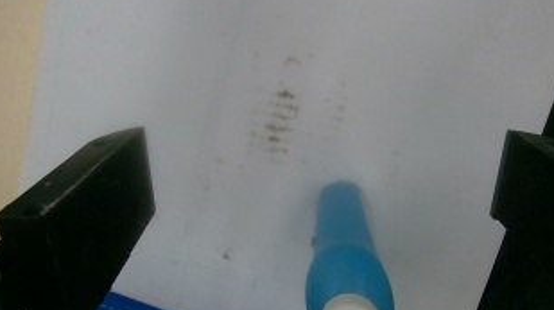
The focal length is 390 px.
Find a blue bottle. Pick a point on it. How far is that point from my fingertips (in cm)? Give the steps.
Where the fingertips would meet: pixel (316, 158), depth ≈ 11.4 cm
Blue bottle: pixel (350, 298), depth ≈ 20.8 cm
Ahead = object depth - fingertip depth = 20.8 - 11.4 = 9.4 cm
Right of the fingertips ≈ 2.6 cm
Down from the fingertips ≈ 8.1 cm
Total distance = √(ahead² + right² + down²) = √(9.4² + 2.6² + 8.1²) = 12.7 cm
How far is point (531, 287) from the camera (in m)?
0.478
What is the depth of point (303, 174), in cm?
38.7
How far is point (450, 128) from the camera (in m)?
0.365
